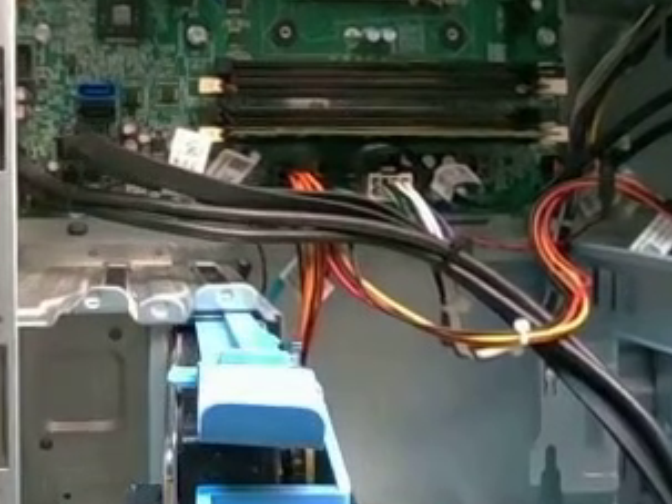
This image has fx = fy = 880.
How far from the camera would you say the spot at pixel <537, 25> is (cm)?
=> 40.3 cm.
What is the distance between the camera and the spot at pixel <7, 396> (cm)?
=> 21.9 cm.
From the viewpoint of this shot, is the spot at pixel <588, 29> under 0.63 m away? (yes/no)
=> Yes.
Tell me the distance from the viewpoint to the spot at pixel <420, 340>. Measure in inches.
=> 16.6 in.
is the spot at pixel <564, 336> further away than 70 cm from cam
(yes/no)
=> No.
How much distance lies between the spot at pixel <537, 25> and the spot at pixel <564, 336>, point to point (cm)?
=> 15.0 cm.
